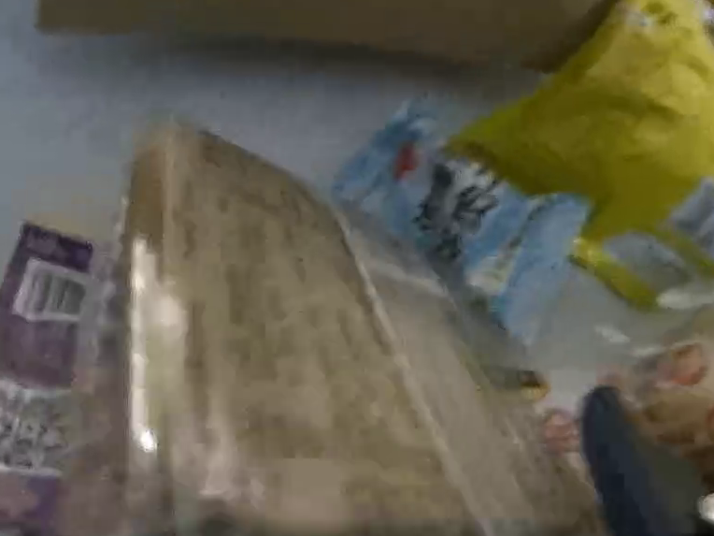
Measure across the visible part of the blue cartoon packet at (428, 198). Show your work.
Real span ≈ 8.1 cm
Edges: (354, 156), (565, 277)
Span in pixels = √((565 − 354)² + (277 − 156)²) = 243 px
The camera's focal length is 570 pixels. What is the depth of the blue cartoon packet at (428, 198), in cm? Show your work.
Distance = focal length × real span ÷ span in pixels = 570 × 8.1 ÷ 243 = 19.0 cm
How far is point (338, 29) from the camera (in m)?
0.189
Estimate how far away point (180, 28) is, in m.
0.170
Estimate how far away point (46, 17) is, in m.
0.149
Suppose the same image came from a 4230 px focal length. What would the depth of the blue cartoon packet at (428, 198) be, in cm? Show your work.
Distance = focal length × real span ÷ span in pixels = 4230 × 8.1 ÷ 243 = 141.0 cm
